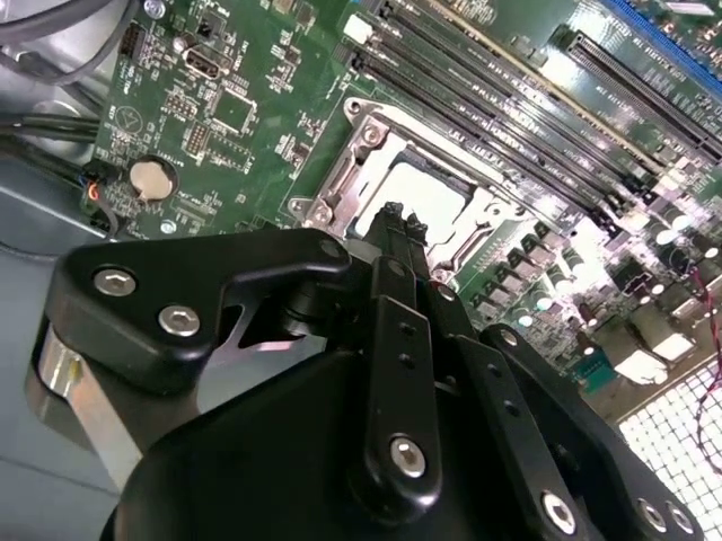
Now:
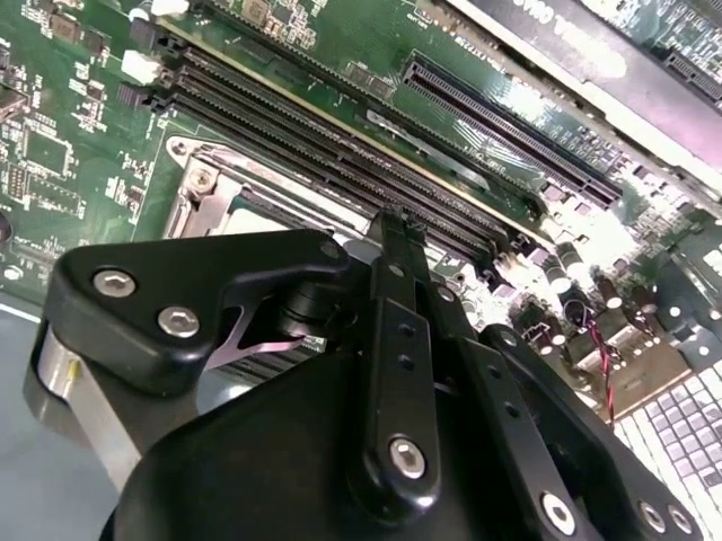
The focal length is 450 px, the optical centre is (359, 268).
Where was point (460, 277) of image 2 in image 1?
[574, 233]
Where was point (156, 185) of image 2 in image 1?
[323, 142]
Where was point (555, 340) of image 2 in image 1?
[654, 290]
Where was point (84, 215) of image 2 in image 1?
[249, 171]
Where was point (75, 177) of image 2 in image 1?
[251, 134]
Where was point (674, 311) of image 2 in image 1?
out of view
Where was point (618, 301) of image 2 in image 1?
[715, 251]
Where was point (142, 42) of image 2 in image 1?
[368, 8]
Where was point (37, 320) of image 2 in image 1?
hidden
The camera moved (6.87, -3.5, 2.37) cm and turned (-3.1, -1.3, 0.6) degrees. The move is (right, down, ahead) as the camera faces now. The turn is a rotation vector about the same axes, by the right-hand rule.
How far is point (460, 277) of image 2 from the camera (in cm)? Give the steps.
Same point in image 1: (574, 233)
Lens distortion: small
Without the rotation = (574, 233) rotated by (3.1, 1.3, -0.6) degrees = (587, 205)
Disparity in x = 587 - 460 = 127 px
Pixels from centre = 587 - 359 = 228 px
Depth = (focal length * move right - pixels from centre * move ahead) / disparity = (450 * 6.87 - 228 * 2.37) / 127 = (3091.5 - 540.36) / 127 = 2551.14 / 127 = 20.1 cm
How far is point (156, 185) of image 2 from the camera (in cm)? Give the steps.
Same point in image 1: (323, 142)
Lens distortion: small
Without the rotation = (323, 142) rotated by (3.1, 1.3, -0.6) degrees = (331, 116)
Disparity in x = 331 - 156 = 175 px
Pixels from centre = 331 - 359 = -28 px
Depth = (focal length * move right - pixels from centre * move ahead) / disparity = (450 * 6.87 - (-28) * 2.37) / 175 = (3091.5 - (-66.36)) / 175 = 3157.86 / 175 = 18.0 cm
